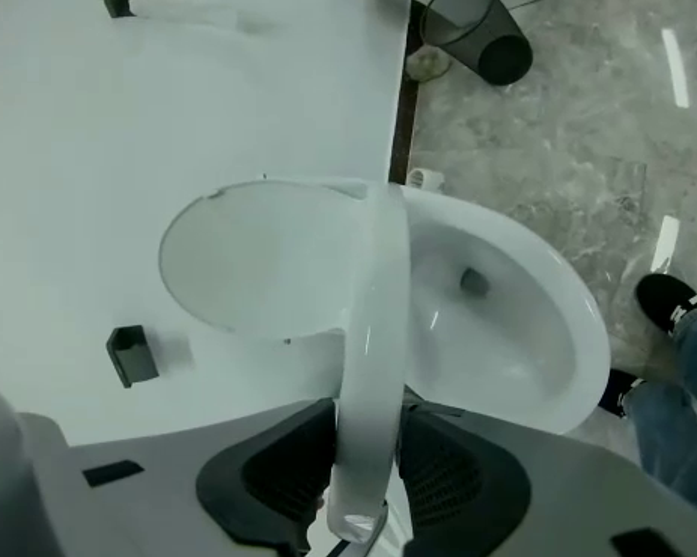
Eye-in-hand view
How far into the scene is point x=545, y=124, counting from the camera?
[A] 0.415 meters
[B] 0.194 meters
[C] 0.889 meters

A

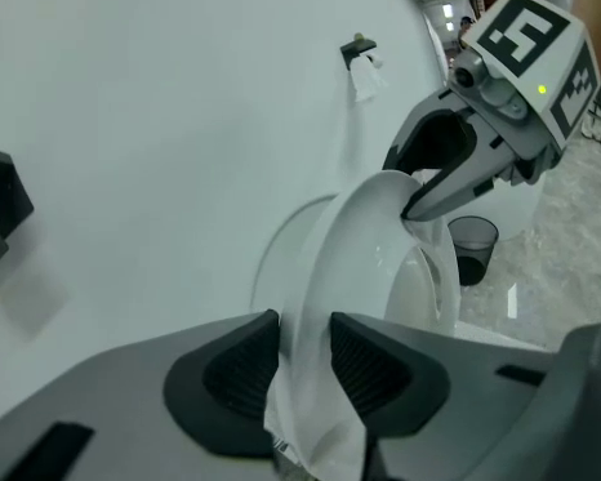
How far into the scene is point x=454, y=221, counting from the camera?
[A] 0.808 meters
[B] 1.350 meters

A

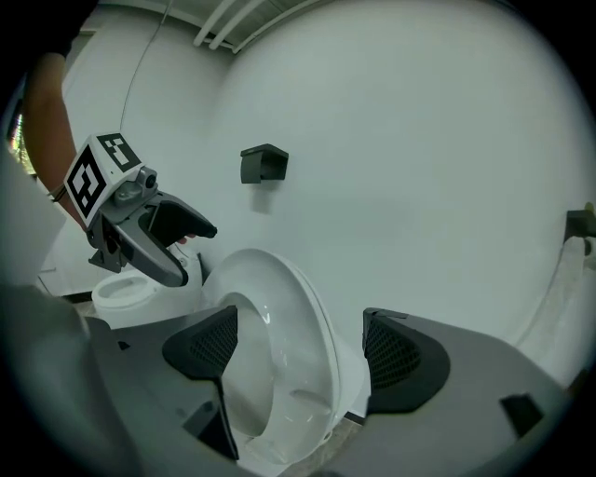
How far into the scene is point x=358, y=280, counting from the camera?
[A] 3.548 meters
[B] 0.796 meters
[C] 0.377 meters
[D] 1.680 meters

C

